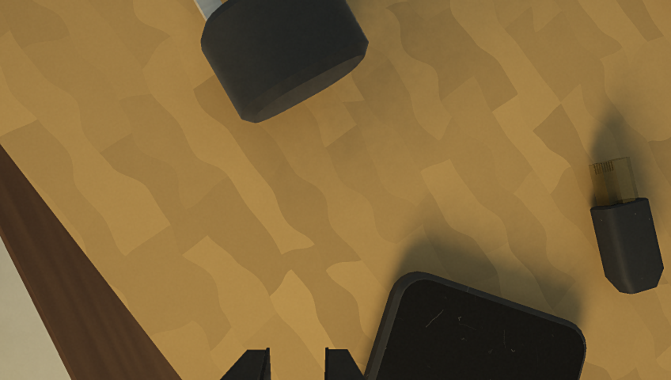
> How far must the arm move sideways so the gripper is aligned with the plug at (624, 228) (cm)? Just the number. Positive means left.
-10.7
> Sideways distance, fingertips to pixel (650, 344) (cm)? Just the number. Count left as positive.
-12.3
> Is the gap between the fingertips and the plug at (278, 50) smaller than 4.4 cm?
No.
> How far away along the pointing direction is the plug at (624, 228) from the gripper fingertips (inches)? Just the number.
2.2
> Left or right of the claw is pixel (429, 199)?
right
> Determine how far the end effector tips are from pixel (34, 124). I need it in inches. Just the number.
4.1
